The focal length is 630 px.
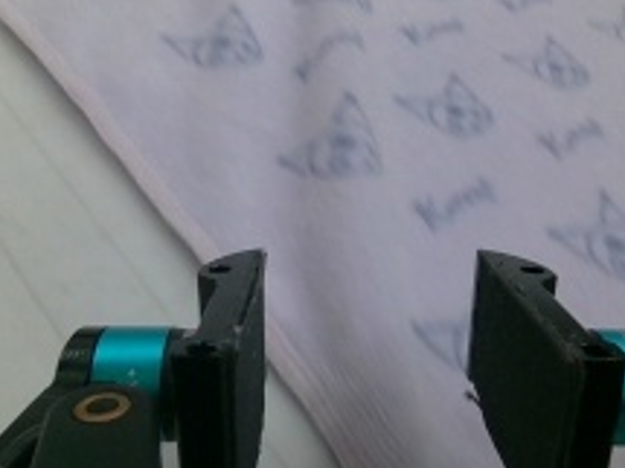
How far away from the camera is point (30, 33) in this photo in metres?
0.18

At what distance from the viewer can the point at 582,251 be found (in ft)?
0.56

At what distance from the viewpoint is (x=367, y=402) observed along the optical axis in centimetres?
12.4

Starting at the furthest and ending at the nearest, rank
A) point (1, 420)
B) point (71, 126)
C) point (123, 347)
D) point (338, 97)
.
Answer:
point (338, 97) > point (71, 126) > point (1, 420) > point (123, 347)

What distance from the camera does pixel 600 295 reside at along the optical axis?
0.530ft

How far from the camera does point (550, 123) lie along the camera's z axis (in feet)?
0.67

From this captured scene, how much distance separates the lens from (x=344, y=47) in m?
0.21

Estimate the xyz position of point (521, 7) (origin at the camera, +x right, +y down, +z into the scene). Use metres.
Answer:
(0.083, -0.089, 0.254)

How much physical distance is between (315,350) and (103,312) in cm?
4.5

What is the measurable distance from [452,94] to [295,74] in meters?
0.05

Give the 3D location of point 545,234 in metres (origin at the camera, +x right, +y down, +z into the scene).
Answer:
(0.063, 0.000, 0.171)

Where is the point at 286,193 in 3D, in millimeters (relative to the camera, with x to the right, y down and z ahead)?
(-7, -10, 158)

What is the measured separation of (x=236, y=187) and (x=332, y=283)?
36 mm

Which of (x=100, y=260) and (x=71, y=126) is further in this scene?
(x=71, y=126)

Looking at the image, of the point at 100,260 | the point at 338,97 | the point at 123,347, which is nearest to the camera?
the point at 123,347

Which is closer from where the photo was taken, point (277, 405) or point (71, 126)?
point (277, 405)

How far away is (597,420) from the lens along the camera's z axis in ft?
0.23

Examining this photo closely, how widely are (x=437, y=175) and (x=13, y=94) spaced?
11.6 centimetres

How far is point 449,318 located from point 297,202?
0.05 meters

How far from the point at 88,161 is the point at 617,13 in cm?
22.8

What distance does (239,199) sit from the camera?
15.4 cm

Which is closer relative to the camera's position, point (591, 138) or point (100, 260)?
point (100, 260)

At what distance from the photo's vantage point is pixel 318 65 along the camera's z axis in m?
0.20
